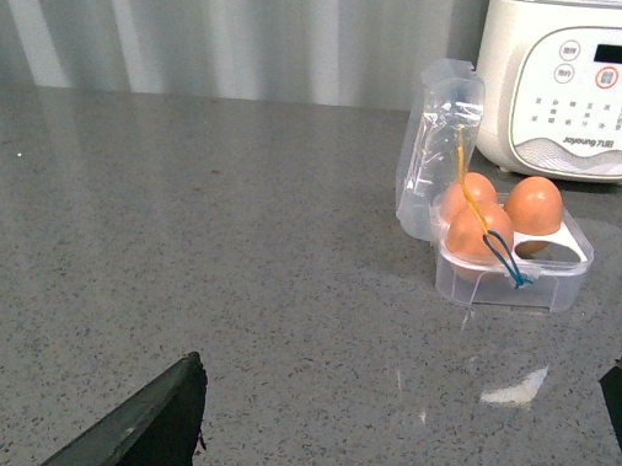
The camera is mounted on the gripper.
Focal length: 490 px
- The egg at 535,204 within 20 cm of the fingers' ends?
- no
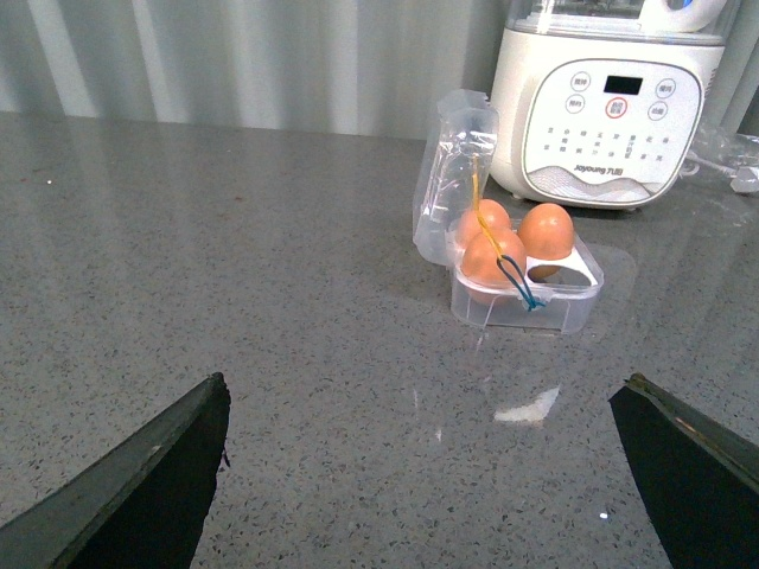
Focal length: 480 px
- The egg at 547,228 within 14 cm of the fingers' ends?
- no
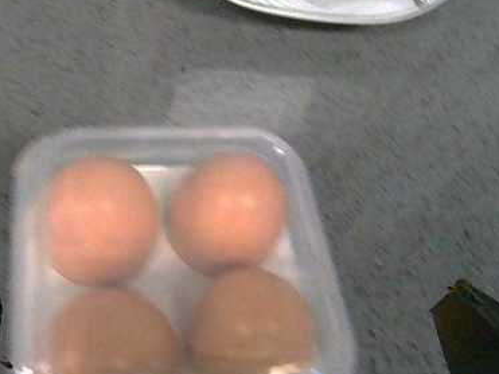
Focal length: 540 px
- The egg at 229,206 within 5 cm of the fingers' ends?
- no
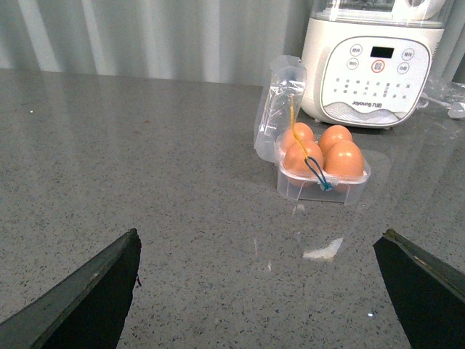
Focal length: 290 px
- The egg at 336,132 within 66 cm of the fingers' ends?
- yes
